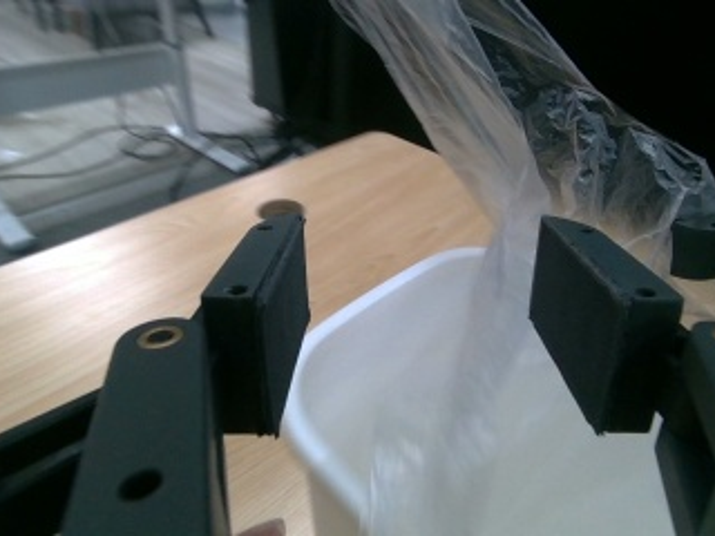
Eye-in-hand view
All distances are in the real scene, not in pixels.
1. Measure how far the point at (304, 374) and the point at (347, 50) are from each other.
Approximately 150.9 cm.
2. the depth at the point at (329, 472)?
Approximately 12.1 cm.
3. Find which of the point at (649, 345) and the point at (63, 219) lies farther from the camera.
The point at (63, 219).
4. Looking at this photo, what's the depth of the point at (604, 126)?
Approximately 16.6 cm.
